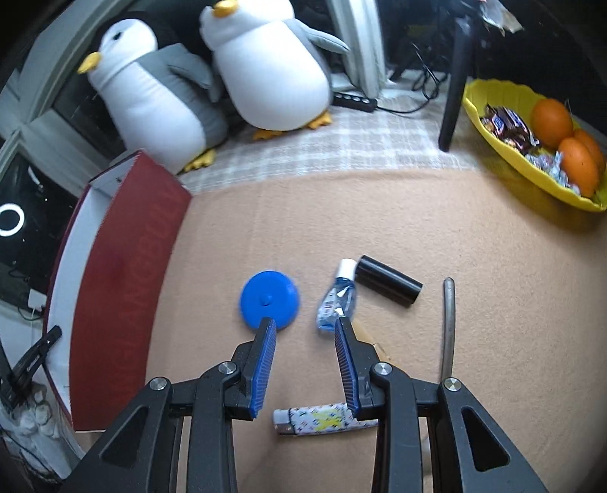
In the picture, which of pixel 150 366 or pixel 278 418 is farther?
pixel 150 366

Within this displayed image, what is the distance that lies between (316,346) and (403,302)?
7.5 cm

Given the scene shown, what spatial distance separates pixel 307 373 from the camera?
0.168m

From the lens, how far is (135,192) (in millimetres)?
189

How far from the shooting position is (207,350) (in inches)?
7.76

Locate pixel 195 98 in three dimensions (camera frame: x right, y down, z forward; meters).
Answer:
(-0.143, -0.216, 0.226)

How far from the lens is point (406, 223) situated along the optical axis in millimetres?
188

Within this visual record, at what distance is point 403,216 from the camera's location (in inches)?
7.50

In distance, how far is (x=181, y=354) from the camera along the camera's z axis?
20.3 centimetres

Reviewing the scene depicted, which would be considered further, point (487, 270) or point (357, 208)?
point (357, 208)

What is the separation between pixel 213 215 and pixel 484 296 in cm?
28.4

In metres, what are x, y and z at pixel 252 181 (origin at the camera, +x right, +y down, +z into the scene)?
(-0.061, -0.095, 0.257)

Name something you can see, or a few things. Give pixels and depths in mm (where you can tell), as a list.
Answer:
- small blue bottle (340,298): 159 mm
- patterned lighter (319,419): 142 mm
- yellow bowl (531,171)
- metal spoon (448,326): 147 mm
- blue round lid (269,298): 183 mm
- black cylinder (389,281): 162 mm

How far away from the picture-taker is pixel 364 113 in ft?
0.836

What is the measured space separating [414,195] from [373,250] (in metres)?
0.069

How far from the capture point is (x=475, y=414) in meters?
0.048

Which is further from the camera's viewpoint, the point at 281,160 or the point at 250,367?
the point at 281,160

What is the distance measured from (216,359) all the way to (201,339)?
0.027 meters
